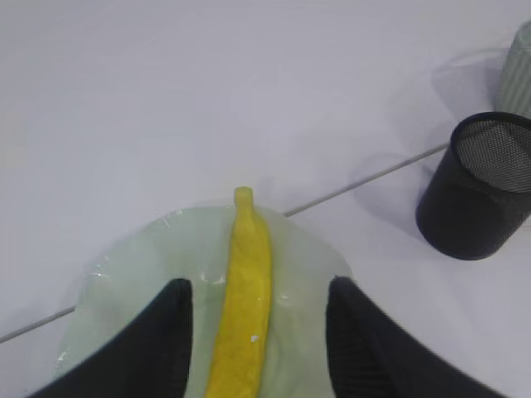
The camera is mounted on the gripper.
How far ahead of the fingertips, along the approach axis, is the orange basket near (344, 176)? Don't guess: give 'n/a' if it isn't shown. n/a
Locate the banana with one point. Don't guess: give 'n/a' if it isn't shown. (247, 306)
